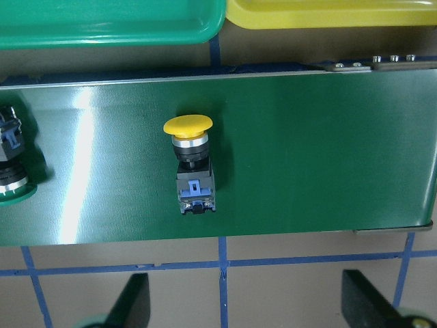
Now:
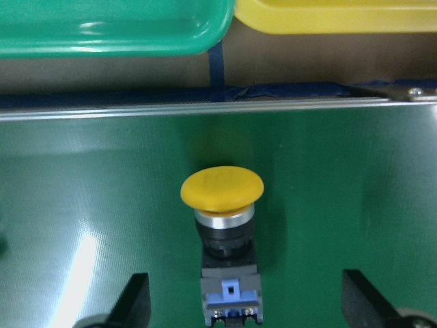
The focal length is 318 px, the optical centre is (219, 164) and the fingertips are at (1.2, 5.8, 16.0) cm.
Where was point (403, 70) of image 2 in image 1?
[345, 53]
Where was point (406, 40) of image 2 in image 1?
[346, 32]
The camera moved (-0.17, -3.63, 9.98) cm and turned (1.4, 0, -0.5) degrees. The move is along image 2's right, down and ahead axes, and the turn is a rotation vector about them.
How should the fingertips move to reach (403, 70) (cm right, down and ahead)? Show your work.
Same point in image 1: (345, 53)
Lens distortion: small
With the camera's turn undone = (345, 53) rotated by (-1.4, 0, 0.5) degrees = (345, 63)
Shift in x = 345 − 403 = -58 px
Pixels from centre = 345 − 219 = 126 px
Depth = (focal length × move right − pixels from centre × move ahead) / shift = (318 × (-0.17) − 126 × 9.98) / (-58) = (-54.06 − 1257.48) / (-58) = -1311.54 / (-58) = 22.6 cm
Right of the camera = (x − centre x) × depth / focal length = (403 − 219) × 22.6 / 318 = 13.1 cm
Down from the camera = (y − centre y) × depth / focal length = (70 − 164) × 22.6 / 318 = -6.7 cm
Offset = (right, down, depth) − fingertips = (13.1, -6.7, 22.6) − (1.2, 5.8, 16.0) = (11.9, -12.5, 6.6) cm
If I closed now, would that point be between the fingertips? no
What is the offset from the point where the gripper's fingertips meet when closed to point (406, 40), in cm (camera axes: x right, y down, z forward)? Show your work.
Same point in image 1: (346, 32)
Lens distortion: small
With the camera's turn undone = (346, 32) rotated by (-1.4, 0, 0.5) degrees = (346, 42)
Shift in x = 346 − 406 = -60 px
Pixels from centre = 346 − 219 = 127 px
Depth = (focal length × move right − pixels from centre × move ahead) / shift = (318 × (-0.17) − 127 × 9.98) / (-60) = (-54.06 − 1267.46) / (-60) = -1321.52 / (-60) = 22.0 cm
Right of the camera = (x − centre x) × depth / focal length = (406 − 219) × 22.0 / 318 = 12.9 cm
Down from the camera = (y − centre y) × depth / focal length = (40 − 164) × 22.0 / 318 = -8.6 cm
Offset = (right, down, depth) − fingertips = (12.9, -8.6, 22.0) − (1.2, 5.8, 16.0) = (11.7, -14.4, 6.0) cm
If I closed now, would that point be between the fingertips? no
